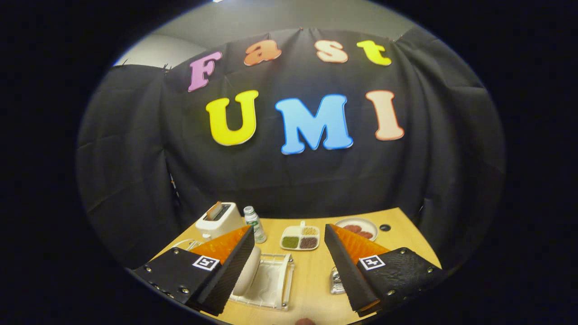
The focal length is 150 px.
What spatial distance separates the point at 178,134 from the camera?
65.9 cm

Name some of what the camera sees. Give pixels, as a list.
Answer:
- white wire dish rack (275, 282)

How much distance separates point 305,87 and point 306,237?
72.5 centimetres

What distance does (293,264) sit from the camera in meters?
0.38

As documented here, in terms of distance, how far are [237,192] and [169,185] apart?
0.55 metres

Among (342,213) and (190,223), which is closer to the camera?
(342,213)

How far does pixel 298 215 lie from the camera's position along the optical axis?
747 mm

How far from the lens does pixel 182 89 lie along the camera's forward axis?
0.57 m

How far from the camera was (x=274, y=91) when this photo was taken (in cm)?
57.8

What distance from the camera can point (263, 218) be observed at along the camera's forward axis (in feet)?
2.32

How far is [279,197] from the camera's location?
28.52 inches

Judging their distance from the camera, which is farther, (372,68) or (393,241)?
(372,68)

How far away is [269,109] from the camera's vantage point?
605 mm

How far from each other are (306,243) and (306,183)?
313 mm

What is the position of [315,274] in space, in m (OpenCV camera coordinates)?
(0.069, 0.377, 0.338)

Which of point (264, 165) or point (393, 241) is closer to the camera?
point (393, 241)

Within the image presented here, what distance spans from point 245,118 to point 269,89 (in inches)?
7.62

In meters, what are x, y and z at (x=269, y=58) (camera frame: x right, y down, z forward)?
(-0.115, -0.616, 0.522)
